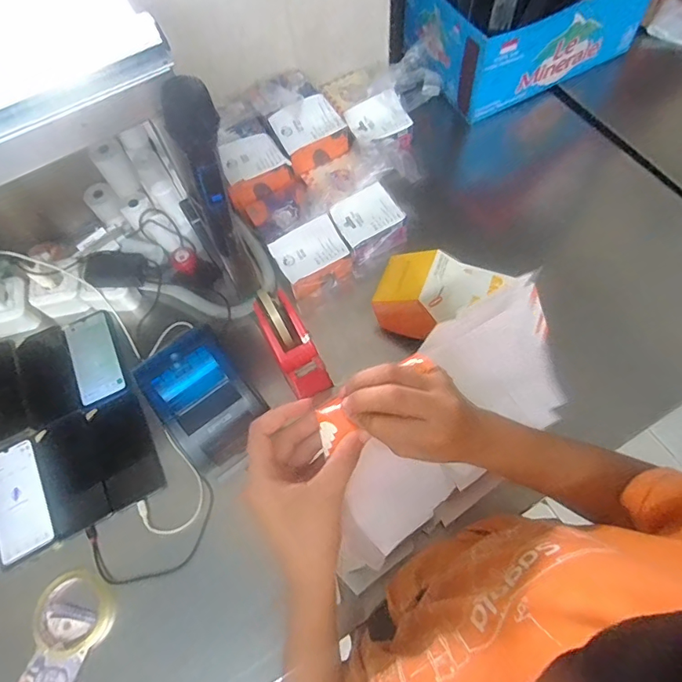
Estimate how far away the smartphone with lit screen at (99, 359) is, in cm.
75.0
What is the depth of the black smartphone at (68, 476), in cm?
67.5
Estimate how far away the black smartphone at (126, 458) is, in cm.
68.4
